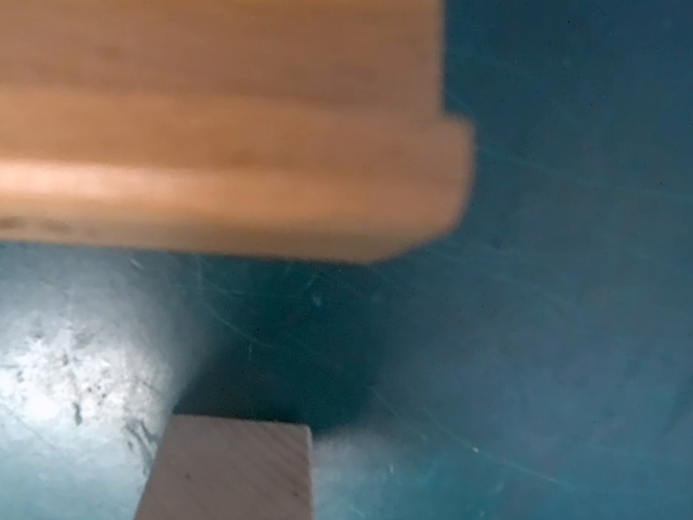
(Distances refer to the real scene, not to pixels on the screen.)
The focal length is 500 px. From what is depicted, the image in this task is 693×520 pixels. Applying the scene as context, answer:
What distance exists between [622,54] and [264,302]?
0.070 m

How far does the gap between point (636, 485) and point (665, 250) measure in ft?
0.165

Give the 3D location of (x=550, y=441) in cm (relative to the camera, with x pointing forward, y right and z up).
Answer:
(11.9, 4.1, -3.7)

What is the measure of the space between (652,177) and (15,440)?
5.26 inches

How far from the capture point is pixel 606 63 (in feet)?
0.325

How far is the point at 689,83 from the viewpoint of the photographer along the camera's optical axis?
0.339 ft

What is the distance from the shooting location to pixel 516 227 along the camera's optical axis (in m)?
0.104

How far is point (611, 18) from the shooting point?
9.7cm

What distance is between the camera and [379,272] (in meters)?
0.100

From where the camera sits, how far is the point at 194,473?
8.3cm

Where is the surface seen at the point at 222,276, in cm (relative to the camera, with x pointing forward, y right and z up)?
(9.4, -2.4, -0.3)

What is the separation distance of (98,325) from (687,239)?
11.2 centimetres

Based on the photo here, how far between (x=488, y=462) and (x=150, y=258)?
0.084m

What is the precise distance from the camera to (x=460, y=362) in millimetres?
109

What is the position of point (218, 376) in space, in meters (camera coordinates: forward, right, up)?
(0.099, -0.026, -0.022)

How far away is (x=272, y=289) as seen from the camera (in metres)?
0.097

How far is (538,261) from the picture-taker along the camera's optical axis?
0.350 ft

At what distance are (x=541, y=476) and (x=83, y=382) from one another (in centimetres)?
10.2
